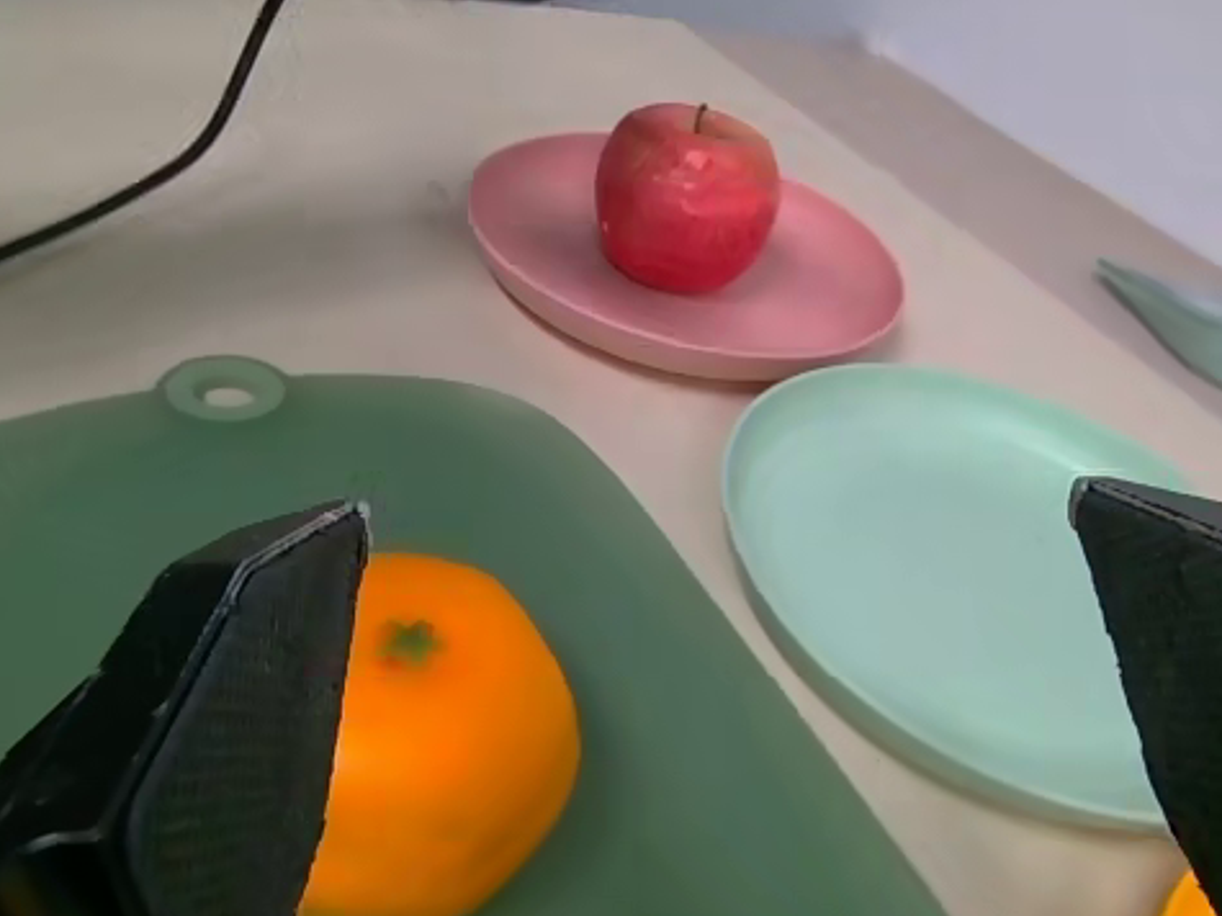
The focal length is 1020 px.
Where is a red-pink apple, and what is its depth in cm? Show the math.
Pixel: (690, 196)
Opposite edges: (688, 104), (688, 294)
Apparent size = 294 − 104 = 190 px
True size ≈ 7.9 cm
Distance from the camera = focal length × true size / apparent size = 1020 × 7.9 / 190 = 42.4 cm
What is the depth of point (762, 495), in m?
0.339
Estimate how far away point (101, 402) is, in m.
0.300
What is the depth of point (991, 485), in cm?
37.3
